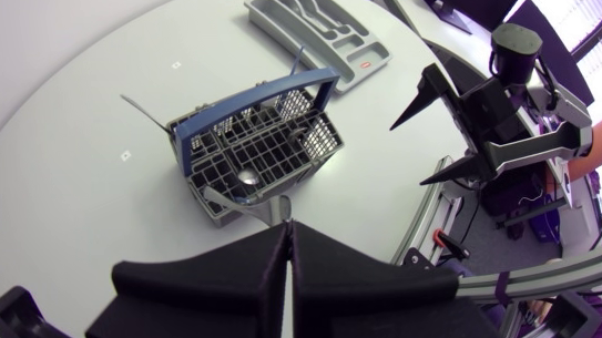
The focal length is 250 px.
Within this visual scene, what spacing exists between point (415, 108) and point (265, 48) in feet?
1.40

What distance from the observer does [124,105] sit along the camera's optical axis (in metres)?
0.41

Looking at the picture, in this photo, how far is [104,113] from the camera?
0.39 m

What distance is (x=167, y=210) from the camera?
1.225 feet

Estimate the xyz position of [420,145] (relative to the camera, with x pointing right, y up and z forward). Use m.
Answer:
(0.307, 0.058, 0.591)

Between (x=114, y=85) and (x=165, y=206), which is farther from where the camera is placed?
(x=114, y=85)

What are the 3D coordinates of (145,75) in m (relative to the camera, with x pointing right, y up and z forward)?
(-0.340, 0.203, 0.448)

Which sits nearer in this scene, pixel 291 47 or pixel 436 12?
pixel 291 47

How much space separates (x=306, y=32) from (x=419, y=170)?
1.465 feet

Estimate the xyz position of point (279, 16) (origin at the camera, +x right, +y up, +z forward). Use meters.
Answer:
(-0.055, 0.421, 0.599)

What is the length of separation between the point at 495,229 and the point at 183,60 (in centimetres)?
228.9

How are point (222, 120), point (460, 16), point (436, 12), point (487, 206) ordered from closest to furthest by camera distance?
point (222, 120) < point (436, 12) < point (460, 16) < point (487, 206)

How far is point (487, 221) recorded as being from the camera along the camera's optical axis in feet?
5.17

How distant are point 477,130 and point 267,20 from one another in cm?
51.7

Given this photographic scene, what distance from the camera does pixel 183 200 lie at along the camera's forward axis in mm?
388

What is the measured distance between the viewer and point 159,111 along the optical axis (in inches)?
16.92

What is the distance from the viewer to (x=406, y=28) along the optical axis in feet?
2.74

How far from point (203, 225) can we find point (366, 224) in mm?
298

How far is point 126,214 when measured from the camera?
1.138 ft

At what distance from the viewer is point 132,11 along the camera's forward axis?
48.4 cm

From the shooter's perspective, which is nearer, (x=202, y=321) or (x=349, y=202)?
(x=202, y=321)

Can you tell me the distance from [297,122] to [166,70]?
341 mm

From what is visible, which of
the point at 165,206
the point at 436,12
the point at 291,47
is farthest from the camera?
the point at 436,12
